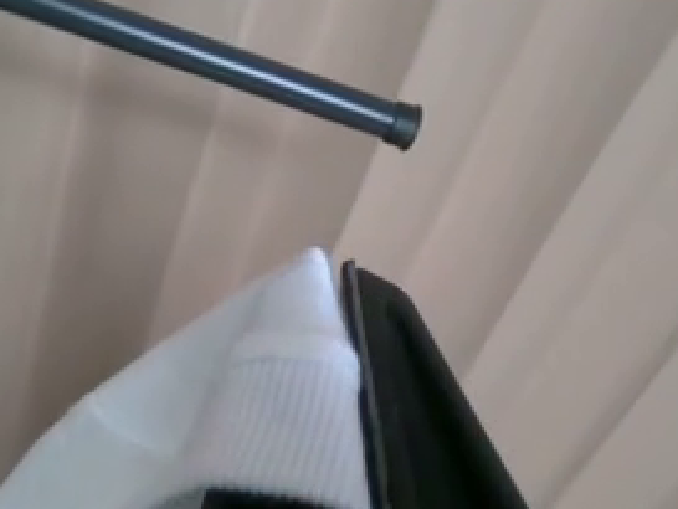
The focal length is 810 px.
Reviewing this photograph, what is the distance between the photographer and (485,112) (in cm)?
70.3

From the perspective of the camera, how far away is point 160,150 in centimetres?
74.0

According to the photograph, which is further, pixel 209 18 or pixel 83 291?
pixel 83 291

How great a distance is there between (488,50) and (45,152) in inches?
16.37

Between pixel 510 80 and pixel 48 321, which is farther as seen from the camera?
pixel 48 321

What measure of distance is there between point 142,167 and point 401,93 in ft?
0.812

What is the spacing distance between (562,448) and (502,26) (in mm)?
485

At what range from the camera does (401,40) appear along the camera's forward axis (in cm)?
67.3

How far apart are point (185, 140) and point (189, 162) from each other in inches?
0.82

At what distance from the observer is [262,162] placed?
738 mm

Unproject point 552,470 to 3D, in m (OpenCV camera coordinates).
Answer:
(0.249, 0.252, 0.933)

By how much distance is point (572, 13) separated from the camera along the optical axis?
2.167 feet

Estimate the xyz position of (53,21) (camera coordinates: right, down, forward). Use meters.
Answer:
(-0.138, -0.113, 0.391)

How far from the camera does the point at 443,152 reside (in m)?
0.725

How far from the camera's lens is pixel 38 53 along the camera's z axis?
2.314 feet

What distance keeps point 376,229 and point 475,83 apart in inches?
6.34

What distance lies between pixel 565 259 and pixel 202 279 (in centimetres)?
35.2

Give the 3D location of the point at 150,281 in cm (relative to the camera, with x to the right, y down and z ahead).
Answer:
(-19.0, 2.8, 80.5)

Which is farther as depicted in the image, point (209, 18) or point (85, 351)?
point (85, 351)

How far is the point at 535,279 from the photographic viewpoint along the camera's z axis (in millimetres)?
791

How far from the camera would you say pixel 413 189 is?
747mm
